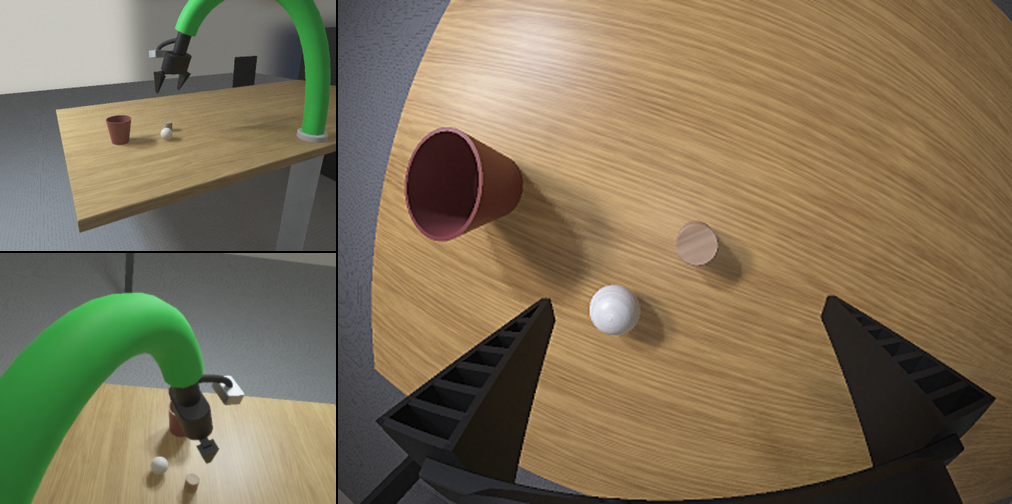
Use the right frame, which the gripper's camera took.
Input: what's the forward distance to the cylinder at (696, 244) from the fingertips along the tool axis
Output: About 11 cm
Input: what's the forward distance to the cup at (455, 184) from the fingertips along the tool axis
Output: About 14 cm
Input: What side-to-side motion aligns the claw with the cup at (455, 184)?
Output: 19 cm to the left
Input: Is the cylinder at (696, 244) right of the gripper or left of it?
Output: Right
